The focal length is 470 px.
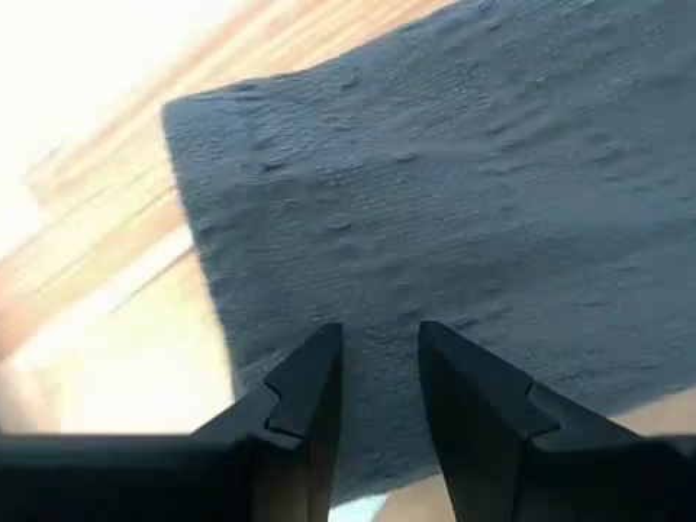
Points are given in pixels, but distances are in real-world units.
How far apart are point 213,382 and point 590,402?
103mm

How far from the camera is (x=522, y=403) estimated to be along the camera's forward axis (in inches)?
2.64

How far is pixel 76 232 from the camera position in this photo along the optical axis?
16.1 centimetres

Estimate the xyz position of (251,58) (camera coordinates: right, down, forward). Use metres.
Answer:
(-0.032, -0.067, 0.156)

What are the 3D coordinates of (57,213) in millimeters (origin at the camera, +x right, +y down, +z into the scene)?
(-103, -17, 164)

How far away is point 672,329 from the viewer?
0.111 meters

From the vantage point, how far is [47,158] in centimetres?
16.9

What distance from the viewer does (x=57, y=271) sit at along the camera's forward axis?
161 mm

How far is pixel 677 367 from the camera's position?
0.110 m

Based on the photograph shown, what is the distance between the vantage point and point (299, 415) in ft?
0.205

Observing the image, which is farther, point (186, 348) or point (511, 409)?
point (186, 348)

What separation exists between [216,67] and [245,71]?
0.44 inches

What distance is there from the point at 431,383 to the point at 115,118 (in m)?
0.143

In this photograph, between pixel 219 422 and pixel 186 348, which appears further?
pixel 186 348

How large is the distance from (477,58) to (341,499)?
0.402 ft

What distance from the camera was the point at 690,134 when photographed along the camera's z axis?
0.118 metres

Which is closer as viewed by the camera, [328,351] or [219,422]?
[219,422]
